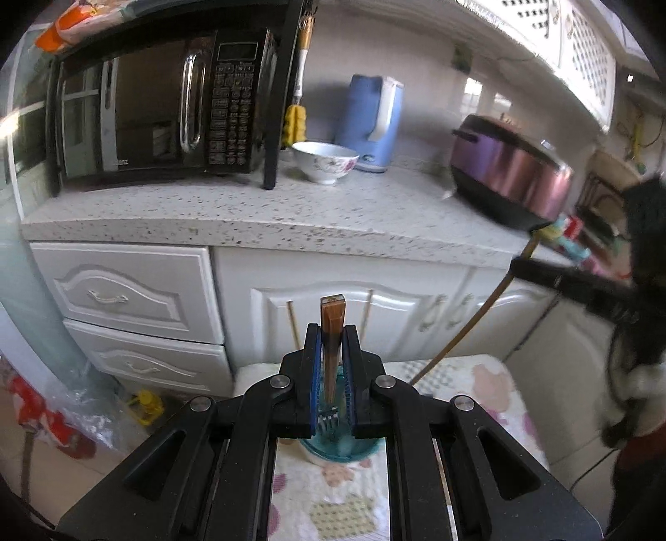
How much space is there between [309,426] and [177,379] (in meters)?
0.59

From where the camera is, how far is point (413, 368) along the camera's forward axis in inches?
18.23

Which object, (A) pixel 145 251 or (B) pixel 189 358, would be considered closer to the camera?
(A) pixel 145 251

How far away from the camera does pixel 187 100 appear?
264mm

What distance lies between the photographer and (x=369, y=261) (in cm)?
38.5

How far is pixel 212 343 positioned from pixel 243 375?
0.297 ft

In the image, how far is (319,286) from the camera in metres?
0.41

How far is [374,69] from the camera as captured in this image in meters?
0.56

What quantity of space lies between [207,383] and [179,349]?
13.5 cm

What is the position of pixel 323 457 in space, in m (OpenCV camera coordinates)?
(-0.006, 0.195, 0.218)

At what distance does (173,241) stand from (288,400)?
12.43 inches

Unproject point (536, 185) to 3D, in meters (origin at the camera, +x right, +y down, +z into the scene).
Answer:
(0.448, -0.187, 0.397)

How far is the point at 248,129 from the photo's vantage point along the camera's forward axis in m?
0.32

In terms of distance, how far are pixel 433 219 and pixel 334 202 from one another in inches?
7.02

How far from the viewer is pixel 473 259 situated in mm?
387

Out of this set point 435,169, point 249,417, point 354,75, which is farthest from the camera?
point 435,169

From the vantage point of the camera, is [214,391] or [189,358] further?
[214,391]

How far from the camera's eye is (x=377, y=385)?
0.07 metres

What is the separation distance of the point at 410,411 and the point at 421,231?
13.36 inches

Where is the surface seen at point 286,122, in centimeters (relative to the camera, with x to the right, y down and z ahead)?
(-9.3, -32.7, 48.9)

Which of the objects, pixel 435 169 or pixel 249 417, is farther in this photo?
pixel 435 169

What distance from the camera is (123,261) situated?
0.30 metres

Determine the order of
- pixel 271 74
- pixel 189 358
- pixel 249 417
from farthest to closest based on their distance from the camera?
pixel 189 358
pixel 271 74
pixel 249 417
